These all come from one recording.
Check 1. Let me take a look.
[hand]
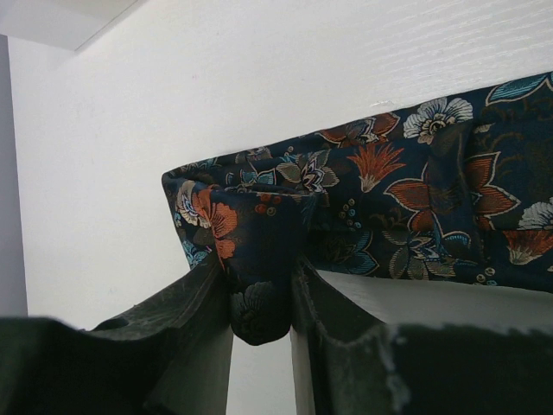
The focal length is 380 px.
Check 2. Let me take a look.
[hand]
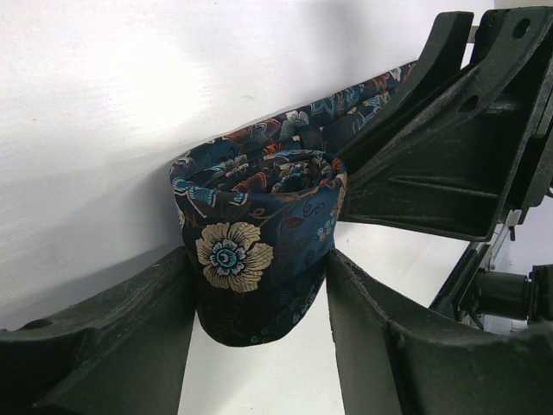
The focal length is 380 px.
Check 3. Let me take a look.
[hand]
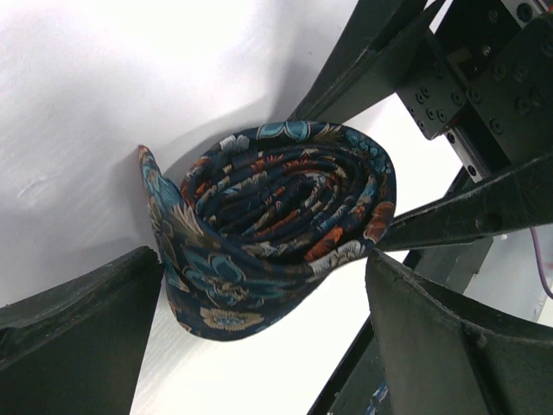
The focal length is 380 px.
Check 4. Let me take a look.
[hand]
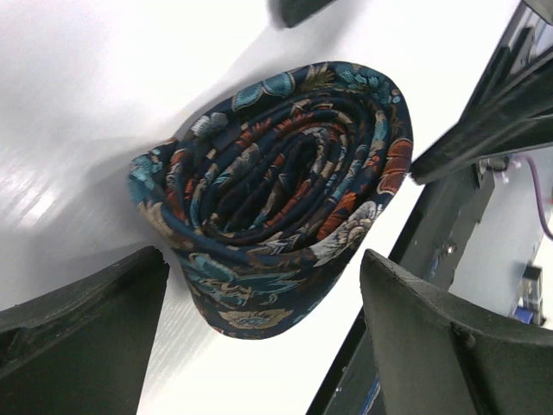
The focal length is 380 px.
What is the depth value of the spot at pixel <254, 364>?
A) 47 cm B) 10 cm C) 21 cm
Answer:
C
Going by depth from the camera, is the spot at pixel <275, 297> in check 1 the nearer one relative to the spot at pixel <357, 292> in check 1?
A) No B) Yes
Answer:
B
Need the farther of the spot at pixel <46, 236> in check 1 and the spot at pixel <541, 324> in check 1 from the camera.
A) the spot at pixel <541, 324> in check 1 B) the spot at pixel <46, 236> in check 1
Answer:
B
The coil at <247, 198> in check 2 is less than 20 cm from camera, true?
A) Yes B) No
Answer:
A
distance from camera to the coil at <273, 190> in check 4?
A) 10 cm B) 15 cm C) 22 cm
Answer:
B
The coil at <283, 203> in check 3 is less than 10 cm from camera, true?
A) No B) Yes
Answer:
A
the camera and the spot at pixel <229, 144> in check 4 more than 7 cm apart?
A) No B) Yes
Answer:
B
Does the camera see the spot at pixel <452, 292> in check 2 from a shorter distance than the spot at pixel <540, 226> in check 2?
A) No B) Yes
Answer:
B
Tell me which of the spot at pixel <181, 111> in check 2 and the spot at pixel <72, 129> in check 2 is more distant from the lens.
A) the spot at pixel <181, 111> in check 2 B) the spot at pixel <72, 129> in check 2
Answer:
A
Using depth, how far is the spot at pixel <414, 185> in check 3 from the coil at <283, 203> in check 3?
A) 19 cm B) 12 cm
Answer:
A
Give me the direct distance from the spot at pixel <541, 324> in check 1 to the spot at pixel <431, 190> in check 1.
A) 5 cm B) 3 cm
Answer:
A
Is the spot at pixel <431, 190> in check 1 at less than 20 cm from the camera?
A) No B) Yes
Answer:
B
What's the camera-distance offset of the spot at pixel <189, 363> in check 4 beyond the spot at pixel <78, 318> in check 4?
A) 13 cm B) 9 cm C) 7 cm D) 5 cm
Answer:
B
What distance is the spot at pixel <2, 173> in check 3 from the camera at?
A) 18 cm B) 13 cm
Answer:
B
